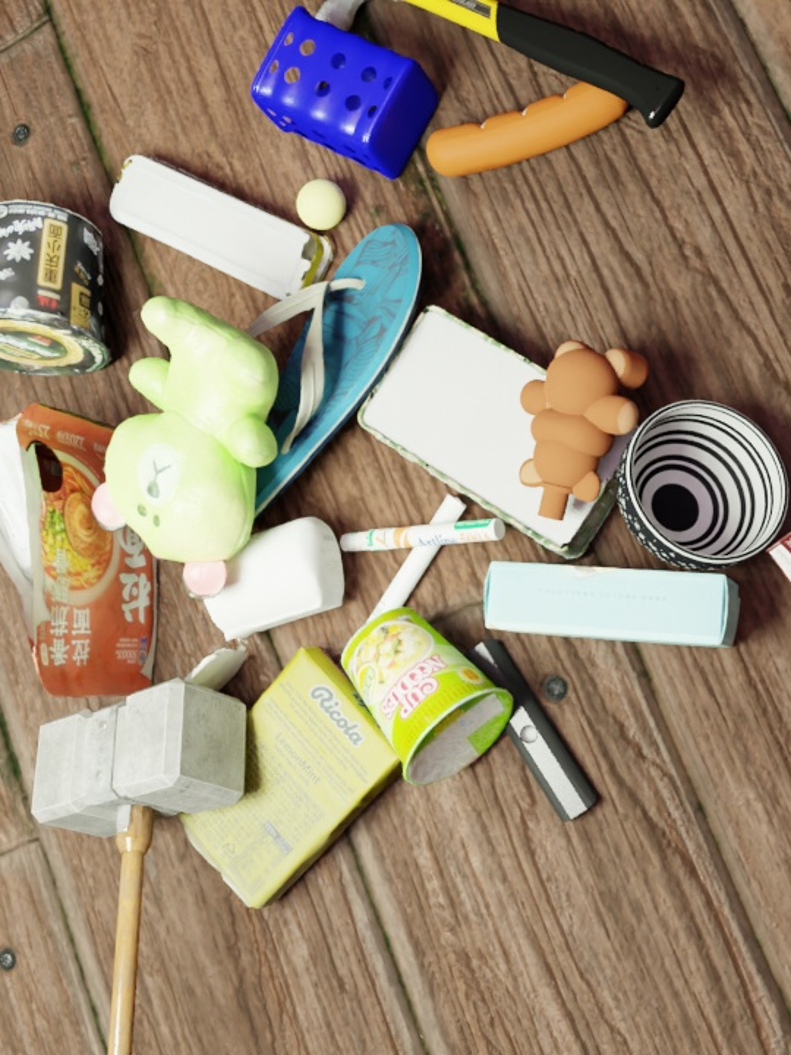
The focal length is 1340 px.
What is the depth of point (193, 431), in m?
0.969
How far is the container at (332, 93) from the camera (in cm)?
107.6
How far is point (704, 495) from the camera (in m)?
0.927
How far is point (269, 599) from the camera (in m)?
1.021
